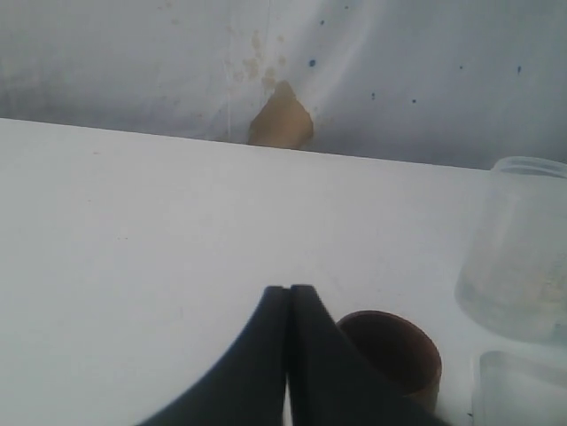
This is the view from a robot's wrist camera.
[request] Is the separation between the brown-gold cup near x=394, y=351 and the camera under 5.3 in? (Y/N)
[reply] N
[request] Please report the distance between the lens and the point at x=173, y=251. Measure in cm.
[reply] 44.9 cm
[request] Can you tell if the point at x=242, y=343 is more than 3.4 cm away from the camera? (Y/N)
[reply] Y
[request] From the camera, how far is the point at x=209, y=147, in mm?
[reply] 712 mm
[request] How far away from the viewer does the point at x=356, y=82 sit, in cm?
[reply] 72.0 cm
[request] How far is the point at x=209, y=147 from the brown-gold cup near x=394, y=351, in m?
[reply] 0.499 m
